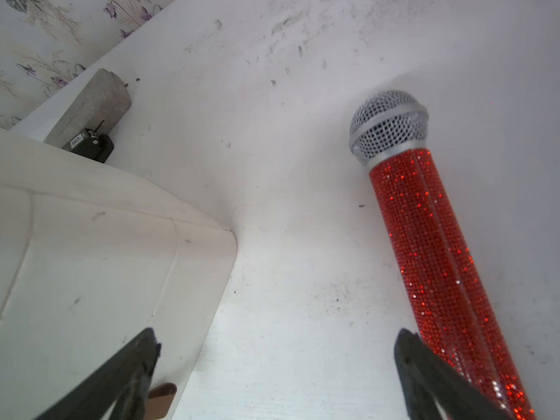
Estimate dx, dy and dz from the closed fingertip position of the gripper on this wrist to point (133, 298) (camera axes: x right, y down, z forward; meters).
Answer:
(-0.084, -0.001, 0.041)

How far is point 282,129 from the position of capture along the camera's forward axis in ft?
0.772

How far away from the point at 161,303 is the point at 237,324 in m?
0.082

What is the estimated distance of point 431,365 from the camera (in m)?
0.076

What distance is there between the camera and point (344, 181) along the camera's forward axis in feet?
0.667

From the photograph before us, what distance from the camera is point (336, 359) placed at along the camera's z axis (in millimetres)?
182

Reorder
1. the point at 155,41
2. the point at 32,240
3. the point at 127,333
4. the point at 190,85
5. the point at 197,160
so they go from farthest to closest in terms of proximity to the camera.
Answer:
the point at 155,41, the point at 190,85, the point at 197,160, the point at 127,333, the point at 32,240

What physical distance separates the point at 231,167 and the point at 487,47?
0.230 meters

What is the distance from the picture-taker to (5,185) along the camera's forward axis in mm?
89

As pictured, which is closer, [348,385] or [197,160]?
[348,385]

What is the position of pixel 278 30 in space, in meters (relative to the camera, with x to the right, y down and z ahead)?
(-0.002, -0.187, 0.261)

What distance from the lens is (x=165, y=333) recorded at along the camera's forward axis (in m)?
0.170

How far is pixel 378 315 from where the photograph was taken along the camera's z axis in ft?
0.581

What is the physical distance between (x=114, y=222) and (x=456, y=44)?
0.269 metres

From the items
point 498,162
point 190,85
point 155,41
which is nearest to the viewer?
point 498,162

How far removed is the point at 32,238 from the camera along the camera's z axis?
0.090m

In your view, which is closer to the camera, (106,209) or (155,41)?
(106,209)

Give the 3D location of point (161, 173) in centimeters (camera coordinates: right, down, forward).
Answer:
(-15.0, -4.4, 29.1)

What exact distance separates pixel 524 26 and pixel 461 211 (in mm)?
134

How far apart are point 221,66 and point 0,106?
599 millimetres

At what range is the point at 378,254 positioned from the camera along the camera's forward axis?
0.603ft

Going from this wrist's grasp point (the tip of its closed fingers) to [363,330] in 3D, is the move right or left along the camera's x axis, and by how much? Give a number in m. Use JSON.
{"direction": "right", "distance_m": 0.065}

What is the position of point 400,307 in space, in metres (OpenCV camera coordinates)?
(0.086, 0.065, 0.172)

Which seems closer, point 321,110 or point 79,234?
point 79,234

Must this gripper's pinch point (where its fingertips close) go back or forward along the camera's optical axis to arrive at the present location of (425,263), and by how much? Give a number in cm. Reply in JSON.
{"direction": "forward", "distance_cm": 4.6}

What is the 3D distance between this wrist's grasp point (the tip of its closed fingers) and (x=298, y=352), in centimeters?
11.5
